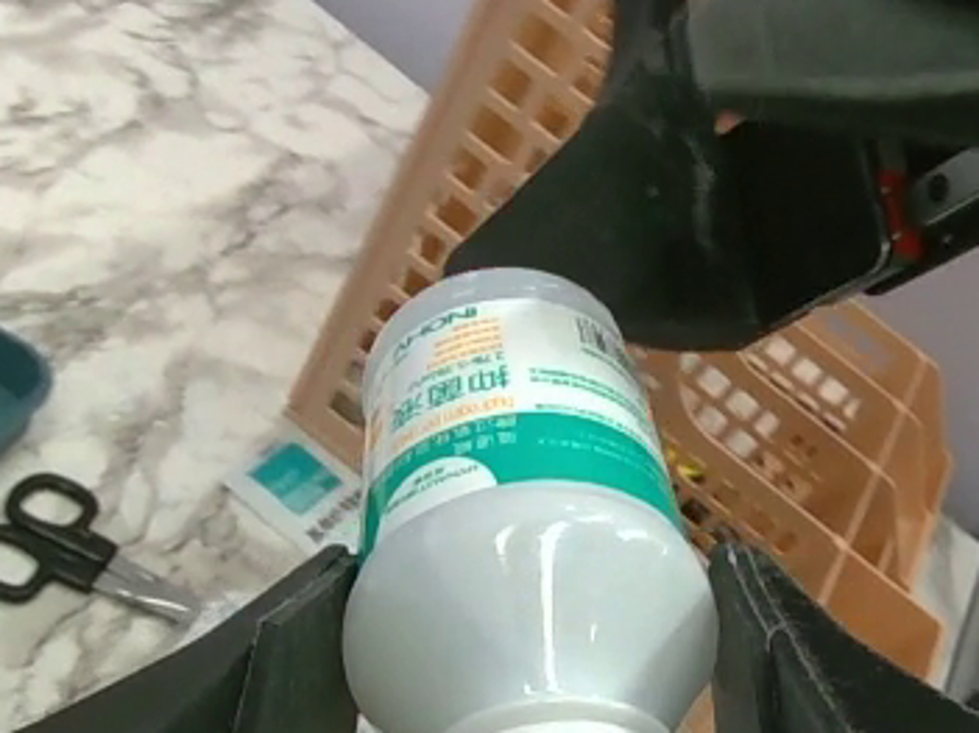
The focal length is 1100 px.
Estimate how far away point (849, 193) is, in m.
0.224
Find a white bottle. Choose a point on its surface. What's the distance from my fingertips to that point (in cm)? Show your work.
Where the fingertips would meet: at (537, 571), depth ≈ 14.9 cm
White bottle: at (534, 614), depth ≈ 11.4 cm
Ahead = object depth - fingertip depth = 11.4 - 14.9 = -3.5 cm
Right of the fingertips ≈ 0.1 cm
Down from the fingertips ≈ 0.0 cm
Total distance = sqrt(ahead^2 + right^2 + down^2) = sqrt((-3.5)^2 + 0.1^2 + 0.0^2) = 3.5 cm
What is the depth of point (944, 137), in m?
0.160
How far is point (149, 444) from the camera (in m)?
0.486
